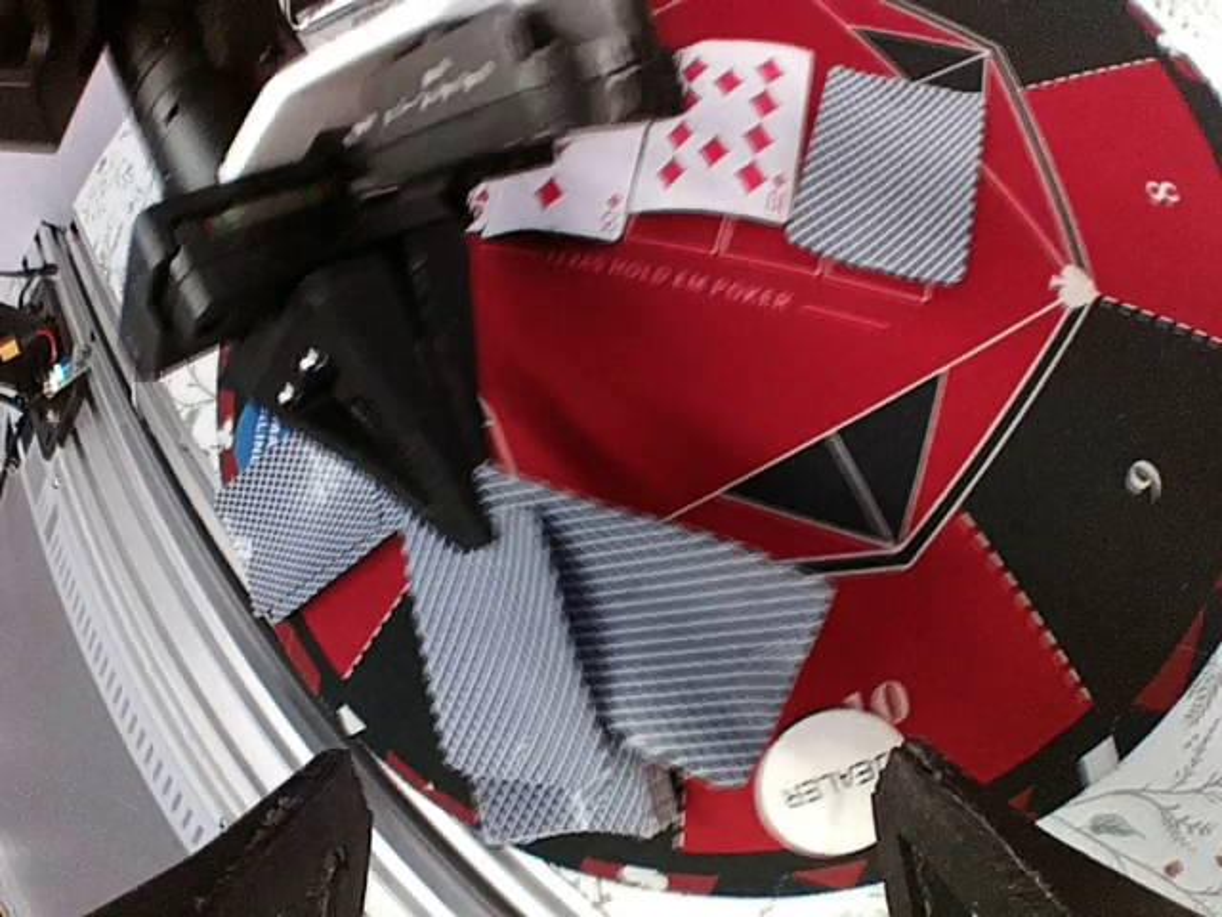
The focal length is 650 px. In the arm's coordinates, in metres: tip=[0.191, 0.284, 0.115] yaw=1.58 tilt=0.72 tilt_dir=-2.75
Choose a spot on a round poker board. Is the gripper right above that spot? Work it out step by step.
Round poker board: at (982, 449)
Going straight down, the gripper lands at: (694, 723)
Gap right in the image ≈ 0.085 m
Gap up in the image ≈ 0.068 m
Image right, in the arm's axes = (cos(yaw), sin(yaw)) = (cos(1.58), sin(1.58)) = (-0.009, 1.000)
Image up, in the arm's axes = (-sin(yaw), cos(yaw)) = (-1.000, -0.009)
Move = gap right × image right + gap up × image up = 0.085 × (-0.009, 1.000) + 0.068 × (-1.000, -0.009) = (-0.069, 0.084) m
Goal = tip + move = (0.191, 0.284) + (-0.069, 0.084) = (0.122, 0.368) m
Distance to move = √((-0.069)² + 0.084²) = 0.109 m
Lined up (within 0.02 m)? 0.109 ≥ 0.02, so no
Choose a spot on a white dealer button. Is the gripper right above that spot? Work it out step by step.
White dealer button: at (816, 778)
Going straight down, the gripper lands at: (694, 723)
Gap right in the image ≈ 0.028 m
Gap up in the image ≈ -0.027 m
Image right, in the arm's axes = (cos(yaw), sin(yaw)) = (cos(1.58), sin(1.58)) = (-0.009, 1.000)
Image up, in the arm's axes = (-sin(yaw), cos(yaw)) = (-1.000, -0.009)
Move = gap right × image right + gap up × image up = 0.028 × (-0.009, 1.000) + (-0.027) × (-1.000, -0.009) = (0.027, 0.028) m
Goal = tip + move = (0.191, 0.284) + (0.027, 0.028) = (0.218, 0.312) m
Distance to move = √(0.027² + 0.028²) = 0.039 m
Lined up (within 0.02 m)? 0.039 ≥ 0.02, so no
